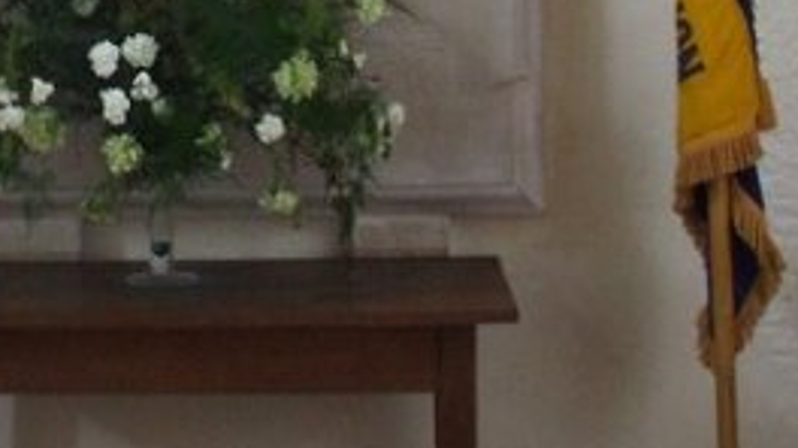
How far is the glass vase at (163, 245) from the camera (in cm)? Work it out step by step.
Opposite edges: (157, 201), (157, 289)
Real size ≈ 13.9 cm
Apparent size = 289 - 201 = 88 px
Focal length ≈ 1910 px
Depth = focal length · real size / apparent size = 1910 · 13.9 / 88 = 301.7 cm
